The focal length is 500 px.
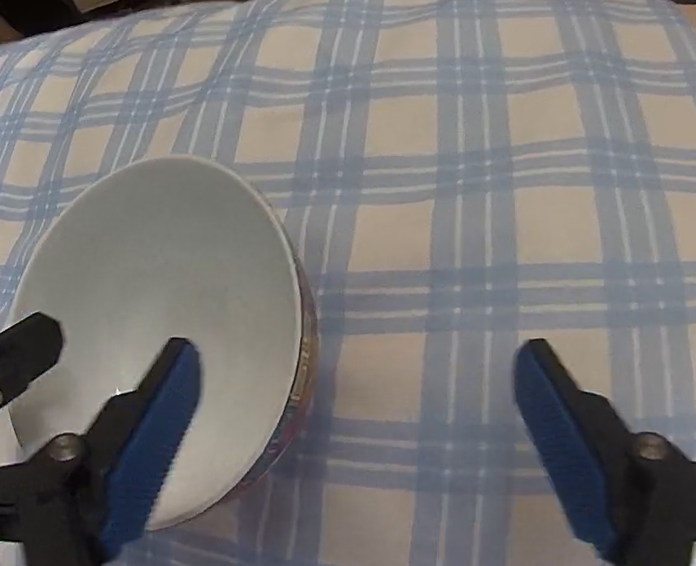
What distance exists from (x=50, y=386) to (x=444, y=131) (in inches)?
6.81

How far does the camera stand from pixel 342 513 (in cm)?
14.6

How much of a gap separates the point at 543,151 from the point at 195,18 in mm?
218

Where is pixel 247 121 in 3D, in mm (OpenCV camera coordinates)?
(-45, -70, 210)

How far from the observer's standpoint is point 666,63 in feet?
0.576

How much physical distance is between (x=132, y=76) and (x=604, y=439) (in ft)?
0.893

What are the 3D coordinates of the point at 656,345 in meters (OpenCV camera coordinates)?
(0.095, 0.022, 0.134)

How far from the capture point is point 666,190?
0.501 feet

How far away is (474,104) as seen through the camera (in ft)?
0.616

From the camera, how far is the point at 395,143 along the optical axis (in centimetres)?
19.0

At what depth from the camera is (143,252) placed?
6.36 inches

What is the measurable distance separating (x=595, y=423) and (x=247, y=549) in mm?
123

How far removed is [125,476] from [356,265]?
0.115 meters

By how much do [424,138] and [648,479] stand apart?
0.152m

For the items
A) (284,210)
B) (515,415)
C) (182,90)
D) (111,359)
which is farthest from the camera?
(182,90)

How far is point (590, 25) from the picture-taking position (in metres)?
0.192

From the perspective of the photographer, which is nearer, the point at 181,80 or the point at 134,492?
the point at 134,492

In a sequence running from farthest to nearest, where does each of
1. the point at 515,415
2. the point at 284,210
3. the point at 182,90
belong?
the point at 182,90 > the point at 284,210 > the point at 515,415

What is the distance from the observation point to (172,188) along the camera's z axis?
0.149 metres

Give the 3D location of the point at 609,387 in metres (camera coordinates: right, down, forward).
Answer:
(0.077, 0.033, 0.134)

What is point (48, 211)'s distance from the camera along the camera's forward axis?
0.225 metres

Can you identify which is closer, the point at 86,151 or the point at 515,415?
the point at 515,415

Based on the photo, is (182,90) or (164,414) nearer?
(164,414)
